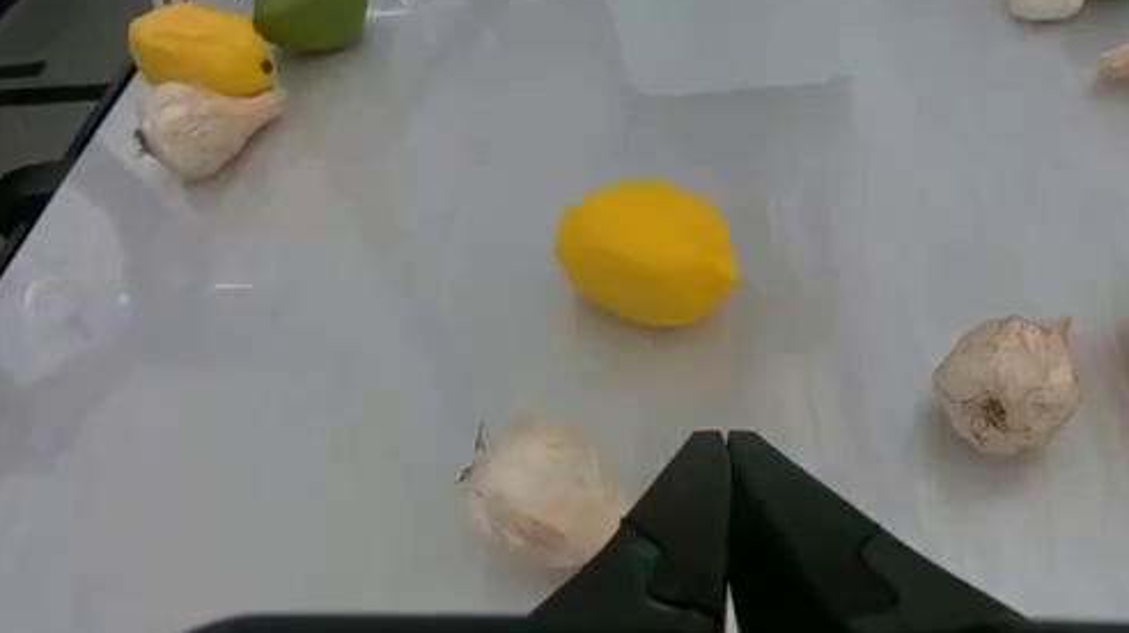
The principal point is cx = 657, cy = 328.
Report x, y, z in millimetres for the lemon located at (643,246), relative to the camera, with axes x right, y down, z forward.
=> (-6, -28, 252)
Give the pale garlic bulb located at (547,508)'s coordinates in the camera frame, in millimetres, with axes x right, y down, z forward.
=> (-31, 49, 205)
